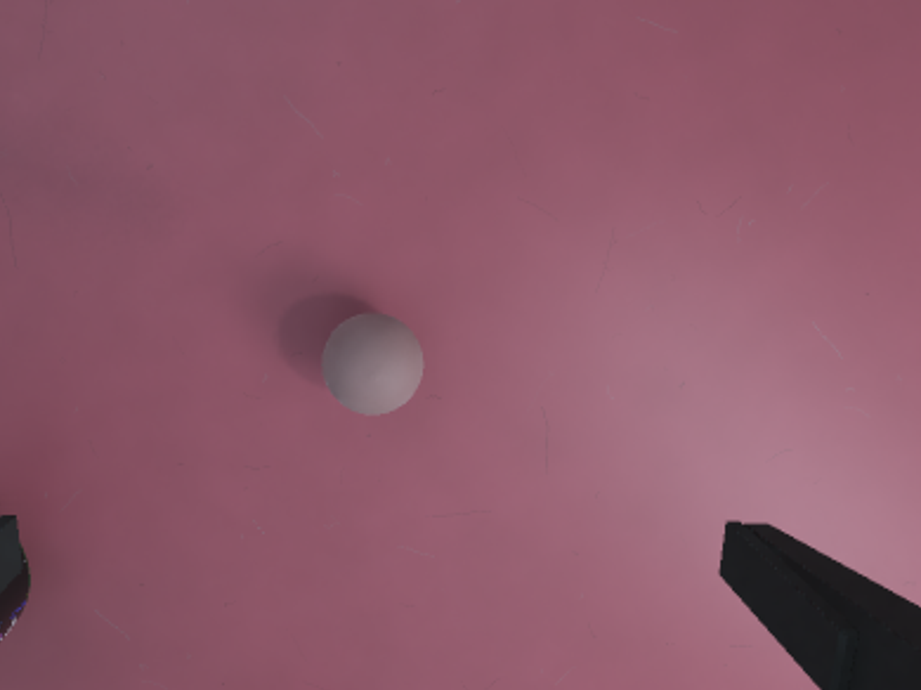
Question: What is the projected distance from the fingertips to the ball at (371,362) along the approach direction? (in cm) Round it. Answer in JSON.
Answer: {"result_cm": 11}

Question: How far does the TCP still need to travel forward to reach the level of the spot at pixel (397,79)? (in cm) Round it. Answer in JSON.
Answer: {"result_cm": 15}

